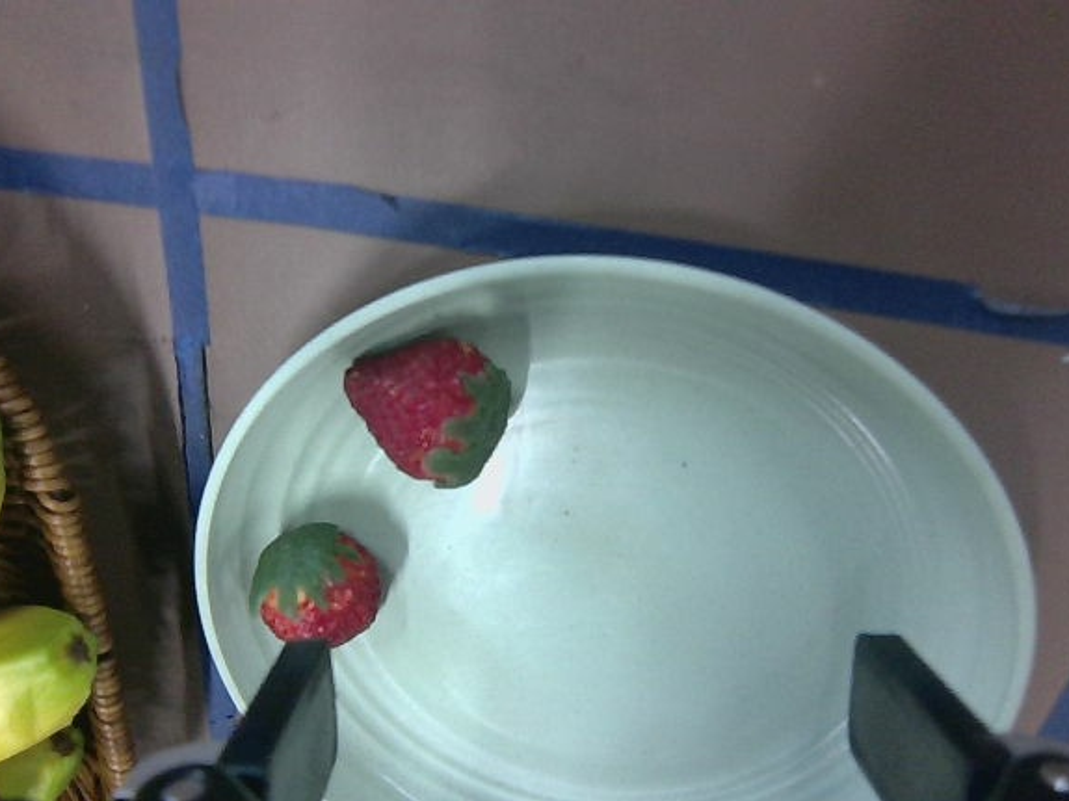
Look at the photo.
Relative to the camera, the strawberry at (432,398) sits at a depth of 17.7 cm.
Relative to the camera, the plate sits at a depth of 23.7 cm.
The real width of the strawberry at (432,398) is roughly 3.2 cm.
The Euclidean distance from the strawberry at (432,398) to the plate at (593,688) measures 10.4 cm.
